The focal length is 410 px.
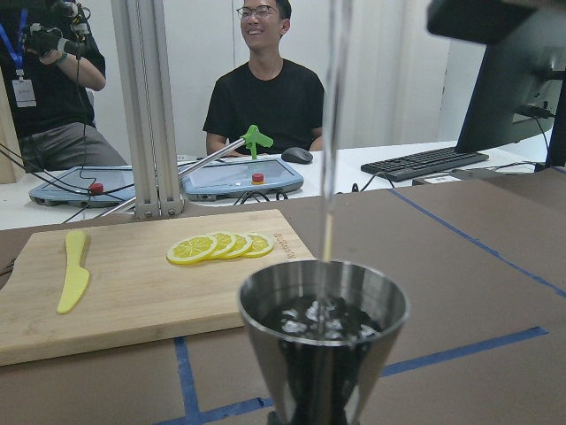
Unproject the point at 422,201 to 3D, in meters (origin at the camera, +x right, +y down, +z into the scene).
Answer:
(0.235, -0.023, 0.698)

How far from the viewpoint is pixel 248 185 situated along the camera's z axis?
99.2cm

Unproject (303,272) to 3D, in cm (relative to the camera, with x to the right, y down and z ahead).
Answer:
(0.7, 1.9, 13.8)

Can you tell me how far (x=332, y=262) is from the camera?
13.3cm

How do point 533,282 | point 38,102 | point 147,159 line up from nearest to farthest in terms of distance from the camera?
point 533,282
point 147,159
point 38,102

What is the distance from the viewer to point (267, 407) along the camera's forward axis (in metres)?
0.298

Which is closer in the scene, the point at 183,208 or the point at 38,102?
the point at 183,208

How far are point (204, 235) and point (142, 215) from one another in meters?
0.150

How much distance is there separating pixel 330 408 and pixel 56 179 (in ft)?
3.308

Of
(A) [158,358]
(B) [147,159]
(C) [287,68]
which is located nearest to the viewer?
(A) [158,358]

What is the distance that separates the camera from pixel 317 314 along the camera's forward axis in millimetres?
135

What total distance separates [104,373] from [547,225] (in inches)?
24.20

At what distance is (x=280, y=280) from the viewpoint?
13.5 centimetres

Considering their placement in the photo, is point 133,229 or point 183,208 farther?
point 183,208

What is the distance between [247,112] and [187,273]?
1.343m

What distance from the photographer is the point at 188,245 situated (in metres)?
0.482

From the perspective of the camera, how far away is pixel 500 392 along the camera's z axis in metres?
0.315

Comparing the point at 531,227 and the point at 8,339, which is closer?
the point at 8,339

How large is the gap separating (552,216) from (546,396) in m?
0.421

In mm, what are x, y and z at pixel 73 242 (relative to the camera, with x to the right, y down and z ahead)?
(-250, 33, 491)

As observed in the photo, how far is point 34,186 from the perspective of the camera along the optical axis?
3.534 feet

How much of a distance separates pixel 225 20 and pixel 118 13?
201.0 cm

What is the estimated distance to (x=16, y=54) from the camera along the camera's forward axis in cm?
130.3
